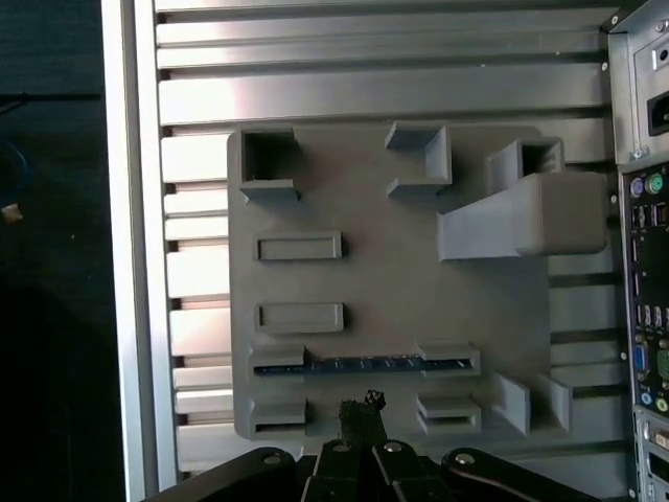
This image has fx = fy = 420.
Q1. Compute the norm of the vector from point <610, 474> to the grey fixture plate at <396, 303>.
A1. 19.7 cm.

Q2. Say how far point <367, 31> is from point <372, 78>.
A2. 3.4 cm.

Q3. Say how far point <614, 306> is from point <60, 421>.
A3. 129.4 cm.

Q4. What's the length of the vector from point <539, 157> to point <474, 80>?
A4. 7.5 cm.

